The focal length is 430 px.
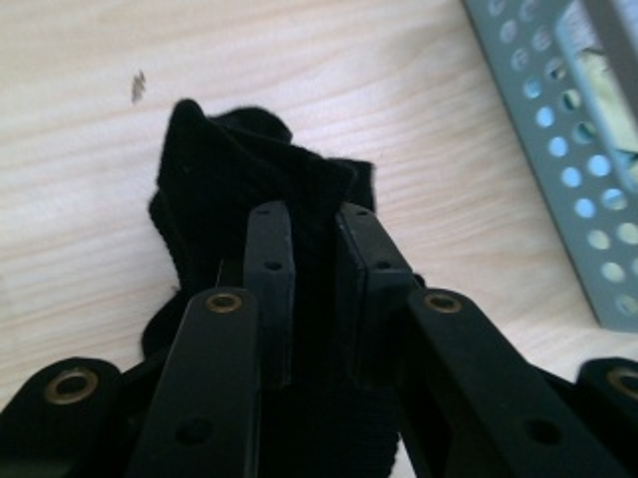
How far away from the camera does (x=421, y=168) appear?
0.714 ft

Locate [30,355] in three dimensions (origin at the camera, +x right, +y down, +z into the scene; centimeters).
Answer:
(-12.0, 4.9, 16.8)

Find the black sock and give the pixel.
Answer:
[256, 188]

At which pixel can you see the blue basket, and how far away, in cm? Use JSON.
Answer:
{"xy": [593, 200], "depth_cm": 19.8}

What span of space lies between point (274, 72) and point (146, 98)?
6.3cm

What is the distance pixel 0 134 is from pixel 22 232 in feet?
0.154

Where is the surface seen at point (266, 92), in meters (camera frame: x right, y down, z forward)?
(-0.026, -0.071, 0.209)

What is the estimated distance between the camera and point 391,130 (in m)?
0.218

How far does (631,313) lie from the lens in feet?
0.653

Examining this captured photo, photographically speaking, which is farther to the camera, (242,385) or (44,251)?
(44,251)

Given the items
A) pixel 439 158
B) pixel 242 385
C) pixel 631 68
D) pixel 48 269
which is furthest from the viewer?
pixel 439 158

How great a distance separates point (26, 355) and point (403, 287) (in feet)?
0.546

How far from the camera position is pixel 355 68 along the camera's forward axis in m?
0.221

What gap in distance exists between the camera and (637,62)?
149 mm

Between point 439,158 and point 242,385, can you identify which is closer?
point 242,385

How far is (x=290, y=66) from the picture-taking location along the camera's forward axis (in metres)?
0.214

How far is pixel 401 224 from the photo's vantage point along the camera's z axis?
21.1 centimetres

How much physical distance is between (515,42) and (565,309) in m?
0.129

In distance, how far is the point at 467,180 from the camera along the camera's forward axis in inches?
8.72
